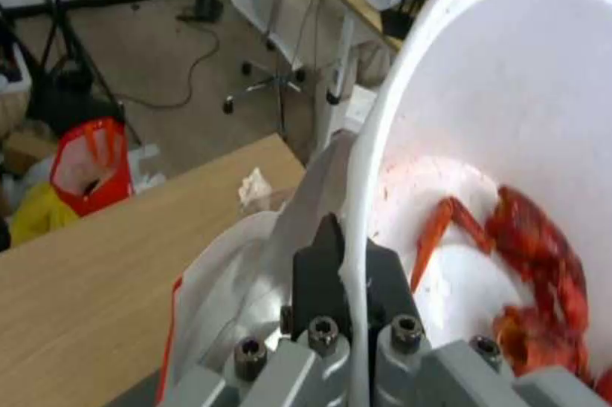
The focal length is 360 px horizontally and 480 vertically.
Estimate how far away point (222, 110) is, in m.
2.196
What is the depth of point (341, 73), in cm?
148.9
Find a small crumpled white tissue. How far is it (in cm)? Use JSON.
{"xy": [251, 185], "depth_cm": 71.3}
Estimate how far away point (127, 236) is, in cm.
61.4
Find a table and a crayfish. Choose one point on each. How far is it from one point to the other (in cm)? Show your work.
Table: at (99, 270), depth ≈ 57.0 cm
Crayfish: at (538, 270), depth ≈ 20.8 cm
Gap in the image plane ≈ 46.6 cm
Depth gap = 57.0 − 20.8 = 36.2 cm
Straight-line distance = √(gap in the image plane² + depth gap²) = √(46.6² + 36.2²) = 59.0 cm
